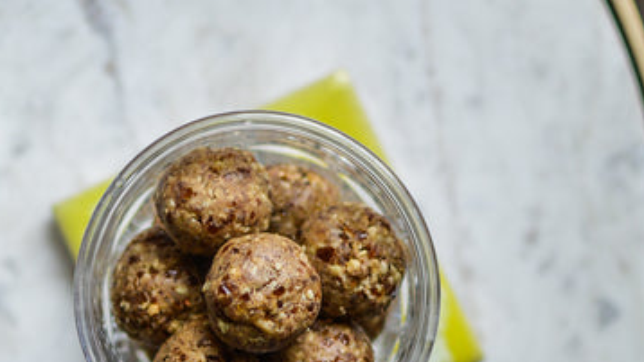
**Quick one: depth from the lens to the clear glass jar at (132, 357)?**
The camera is 40.7 centimetres from the clear glass jar at (132, 357).

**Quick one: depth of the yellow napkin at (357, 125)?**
The camera is 42.3 centimetres from the yellow napkin at (357, 125).

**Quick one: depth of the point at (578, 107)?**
The camera is 43.3 centimetres from the point at (578, 107).

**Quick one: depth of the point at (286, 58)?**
The camera is 43.0 centimetres from the point at (286, 58).

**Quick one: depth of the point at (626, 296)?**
The camera is 43.4 centimetres from the point at (626, 296).

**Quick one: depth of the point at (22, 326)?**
The camera is 42.5 centimetres from the point at (22, 326).

